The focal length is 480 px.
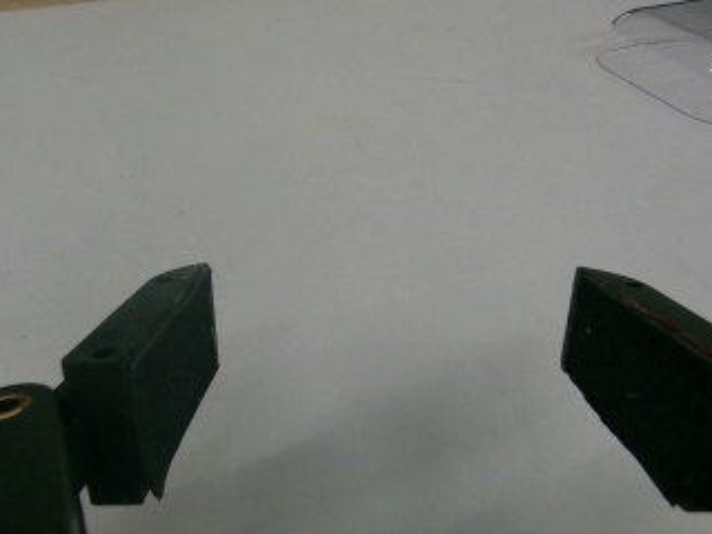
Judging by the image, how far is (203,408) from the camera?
129mm

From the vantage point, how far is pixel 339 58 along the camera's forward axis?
0.275 metres

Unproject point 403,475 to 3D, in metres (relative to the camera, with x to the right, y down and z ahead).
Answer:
(0.012, 0.052, 0.121)

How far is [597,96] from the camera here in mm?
260

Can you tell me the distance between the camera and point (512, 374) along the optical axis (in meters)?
0.142

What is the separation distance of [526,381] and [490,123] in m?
0.141

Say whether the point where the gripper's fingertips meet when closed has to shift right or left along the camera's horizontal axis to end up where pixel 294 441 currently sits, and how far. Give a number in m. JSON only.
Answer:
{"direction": "left", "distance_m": 0.022}

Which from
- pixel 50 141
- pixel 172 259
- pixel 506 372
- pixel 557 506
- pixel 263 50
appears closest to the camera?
pixel 557 506

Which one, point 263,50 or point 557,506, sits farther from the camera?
point 263,50

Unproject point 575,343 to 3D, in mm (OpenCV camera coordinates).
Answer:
(43, 15, 95)

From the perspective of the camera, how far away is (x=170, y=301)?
3.11 inches

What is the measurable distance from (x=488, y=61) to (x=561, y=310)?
0.183m

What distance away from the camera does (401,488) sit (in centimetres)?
11.8

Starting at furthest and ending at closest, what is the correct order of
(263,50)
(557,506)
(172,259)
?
(263,50) > (172,259) > (557,506)

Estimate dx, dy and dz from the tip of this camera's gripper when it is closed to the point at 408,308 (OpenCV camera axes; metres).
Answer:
(0.010, 0.006, 0.043)

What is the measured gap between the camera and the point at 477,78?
0.266 m

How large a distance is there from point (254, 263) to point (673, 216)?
16.5 cm

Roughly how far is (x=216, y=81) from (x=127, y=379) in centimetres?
22.3

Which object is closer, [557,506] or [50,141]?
[557,506]

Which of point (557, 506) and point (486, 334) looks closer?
point (557, 506)

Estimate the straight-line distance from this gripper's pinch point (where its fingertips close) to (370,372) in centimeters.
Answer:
3.5

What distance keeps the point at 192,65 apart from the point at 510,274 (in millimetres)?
204

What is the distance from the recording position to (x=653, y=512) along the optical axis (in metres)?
0.118

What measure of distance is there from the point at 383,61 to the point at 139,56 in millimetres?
138

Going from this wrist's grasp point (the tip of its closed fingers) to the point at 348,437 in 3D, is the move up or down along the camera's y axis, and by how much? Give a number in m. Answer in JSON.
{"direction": "down", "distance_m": 0.037}

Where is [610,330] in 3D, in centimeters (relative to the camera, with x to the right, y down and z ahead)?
(4.4, 1.1, 8.5)

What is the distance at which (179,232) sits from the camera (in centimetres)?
17.4
